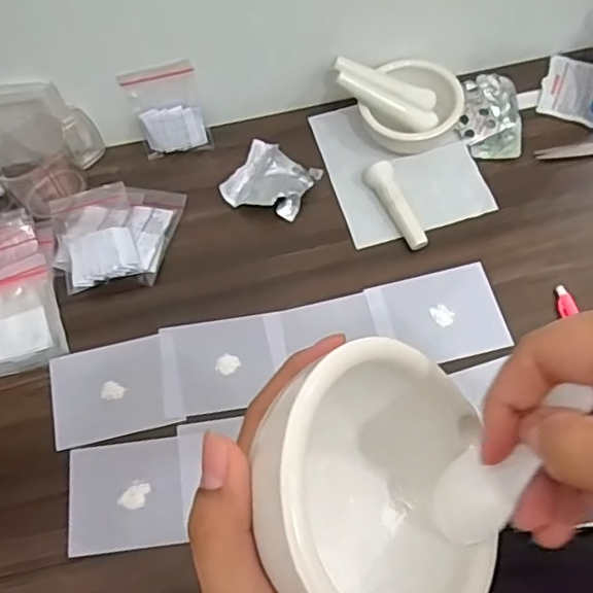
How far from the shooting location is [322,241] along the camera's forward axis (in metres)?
0.60

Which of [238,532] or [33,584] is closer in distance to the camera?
[238,532]

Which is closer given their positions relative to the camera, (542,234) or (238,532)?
(238,532)

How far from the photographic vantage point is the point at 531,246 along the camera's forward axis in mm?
576

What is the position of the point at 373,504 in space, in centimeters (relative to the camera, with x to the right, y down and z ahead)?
(2.9, 8.0, 24.1)

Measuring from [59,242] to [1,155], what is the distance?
0.11 meters

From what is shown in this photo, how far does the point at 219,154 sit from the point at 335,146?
11.8cm

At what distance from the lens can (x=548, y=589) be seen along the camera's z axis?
31.8 centimetres

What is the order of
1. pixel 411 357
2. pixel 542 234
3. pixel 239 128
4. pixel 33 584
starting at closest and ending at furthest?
pixel 411 357
pixel 33 584
pixel 542 234
pixel 239 128

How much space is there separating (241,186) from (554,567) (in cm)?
42.8

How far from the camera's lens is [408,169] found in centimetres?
62.4

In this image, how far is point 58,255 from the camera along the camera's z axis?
593 mm

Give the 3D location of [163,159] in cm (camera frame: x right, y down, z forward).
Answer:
(-13.8, -14.2, 65.2)

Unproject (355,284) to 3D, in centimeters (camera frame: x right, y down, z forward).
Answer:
(5.4, -1.1, 57.7)

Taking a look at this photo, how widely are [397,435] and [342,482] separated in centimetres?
3.1

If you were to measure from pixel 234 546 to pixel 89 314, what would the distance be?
0.43 meters

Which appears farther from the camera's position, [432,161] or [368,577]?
[432,161]

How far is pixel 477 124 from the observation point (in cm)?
62.6

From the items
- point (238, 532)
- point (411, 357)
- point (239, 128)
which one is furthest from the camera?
point (239, 128)

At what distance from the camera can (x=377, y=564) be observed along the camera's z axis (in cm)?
23.0

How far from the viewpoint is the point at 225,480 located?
189 millimetres

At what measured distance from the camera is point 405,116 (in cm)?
60.5

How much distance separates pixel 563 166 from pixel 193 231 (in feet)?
1.20
